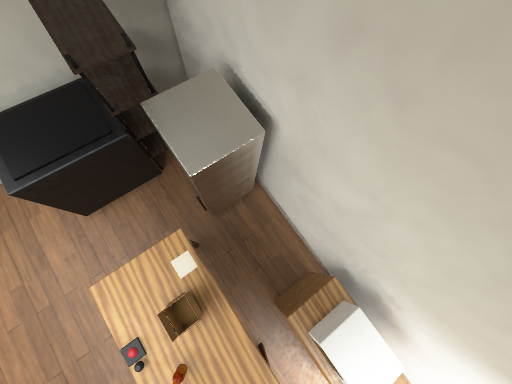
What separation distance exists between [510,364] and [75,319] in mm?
3045

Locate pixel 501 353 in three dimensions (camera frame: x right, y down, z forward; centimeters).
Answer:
(106.4, 70.0, 95.2)

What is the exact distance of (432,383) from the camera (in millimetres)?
1717

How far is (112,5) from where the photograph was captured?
1.704 metres

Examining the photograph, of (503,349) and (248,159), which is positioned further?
(248,159)

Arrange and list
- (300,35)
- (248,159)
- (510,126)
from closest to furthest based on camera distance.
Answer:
(510,126) → (300,35) → (248,159)

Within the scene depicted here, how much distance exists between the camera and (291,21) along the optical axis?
89.9cm

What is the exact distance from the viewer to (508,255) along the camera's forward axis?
0.699m

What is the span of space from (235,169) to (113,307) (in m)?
1.227

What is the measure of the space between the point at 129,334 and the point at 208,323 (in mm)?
500

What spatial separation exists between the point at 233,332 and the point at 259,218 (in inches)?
47.94

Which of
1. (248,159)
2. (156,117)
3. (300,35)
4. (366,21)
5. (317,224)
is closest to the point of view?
(366,21)

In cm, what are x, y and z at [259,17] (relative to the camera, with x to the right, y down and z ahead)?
(1.7, -82.9, 104.4)

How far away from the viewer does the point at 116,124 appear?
174.5cm

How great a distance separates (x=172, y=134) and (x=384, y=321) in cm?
217.7

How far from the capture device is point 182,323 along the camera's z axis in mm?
1450

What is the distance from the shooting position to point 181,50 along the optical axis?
91.11 inches

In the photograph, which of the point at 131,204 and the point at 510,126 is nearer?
the point at 510,126

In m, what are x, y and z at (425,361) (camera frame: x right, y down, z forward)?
(1.239, 1.239, 1.606)

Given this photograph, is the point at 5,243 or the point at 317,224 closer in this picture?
the point at 317,224

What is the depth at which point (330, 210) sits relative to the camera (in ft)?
5.020

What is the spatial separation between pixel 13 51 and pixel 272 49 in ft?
6.281

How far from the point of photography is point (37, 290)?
211.0cm
